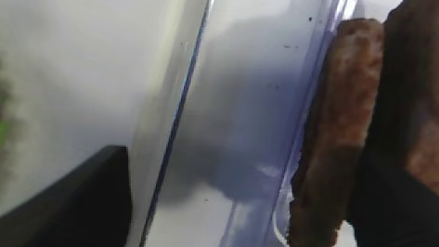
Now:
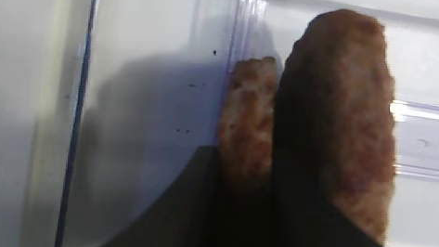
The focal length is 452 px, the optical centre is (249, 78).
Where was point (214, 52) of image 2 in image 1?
[310, 19]
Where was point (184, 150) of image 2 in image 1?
[274, 104]
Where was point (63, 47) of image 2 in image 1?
[183, 2]
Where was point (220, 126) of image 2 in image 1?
[331, 60]
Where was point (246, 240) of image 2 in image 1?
[348, 149]
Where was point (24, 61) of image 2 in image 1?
[151, 11]
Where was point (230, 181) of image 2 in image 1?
[339, 101]
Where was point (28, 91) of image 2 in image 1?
[151, 36]
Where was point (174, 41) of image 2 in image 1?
[276, 6]
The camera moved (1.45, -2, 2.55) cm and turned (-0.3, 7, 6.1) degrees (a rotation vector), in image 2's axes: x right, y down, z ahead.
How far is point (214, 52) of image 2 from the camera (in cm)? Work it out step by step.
In image 1: (310, 19)
Lens distortion: small
Corrected for the turn = (310, 19) rotated by (0.3, -7, -6.1) degrees = (248, 14)
Parallax in y = 14 − 52 = -38 px
Pixels from centre = 14 − 78 = -64 px
Depth = (focal length × move down − pixels from centre × move ahead) / parallax = (452 × (-2) − (-64) × 2.55) / (-38) = (-904 − (-163.2)) / (-38) = -740.8 / (-38) = 19.5 cm
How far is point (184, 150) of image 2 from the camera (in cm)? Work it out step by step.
In image 1: (274, 104)
Lens distortion: small
Corrected for the turn = (274, 104) rotated by (0.3, -7, -6.1) degrees = (221, 102)
Parallax in y = 102 − 150 = -48 px
Pixels from centre = 102 − 78 = 24 px
Depth = (focal length × move down − pixels from centre × move ahead) / parallax = (452 × (-2) − 24 × 2.55) / (-48) = (-904 − 61.2) / (-48) = -965.2 / (-48) = 20.1 cm
